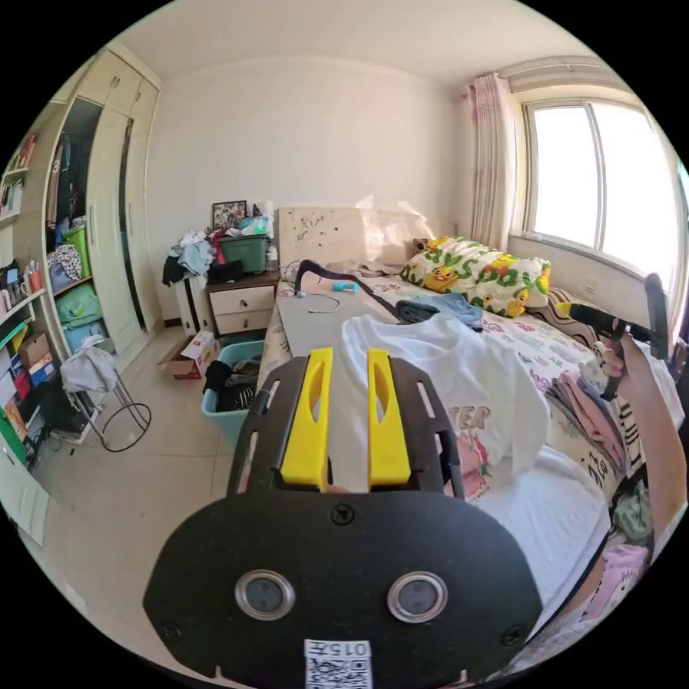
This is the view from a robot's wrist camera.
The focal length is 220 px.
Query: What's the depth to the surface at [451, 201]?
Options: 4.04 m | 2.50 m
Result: 2.50 m
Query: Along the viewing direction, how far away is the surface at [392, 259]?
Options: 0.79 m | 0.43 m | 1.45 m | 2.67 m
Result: 2.67 m
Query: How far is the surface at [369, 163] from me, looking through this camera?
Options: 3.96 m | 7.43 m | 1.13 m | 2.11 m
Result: 2.11 m
